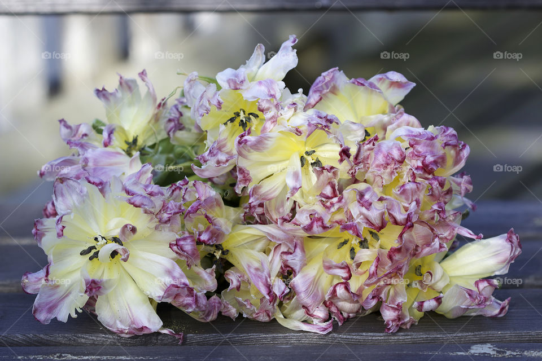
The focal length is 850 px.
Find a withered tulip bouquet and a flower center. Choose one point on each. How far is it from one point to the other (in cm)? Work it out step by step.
Withered tulip bouquet: at (262, 208), depth ≈ 59.7 cm
Flower center: at (99, 245), depth ≈ 57.2 cm
Gap across the image ≈ 11.2 cm
Depth gap = 59.7 − 57.2 = 2.5 cm
Total distance = √(gap across the image² + depth gap²) = √(11.2² + 2.5²) = 11.5 cm
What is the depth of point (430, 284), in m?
0.58
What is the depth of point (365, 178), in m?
0.58
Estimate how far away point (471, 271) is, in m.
0.59
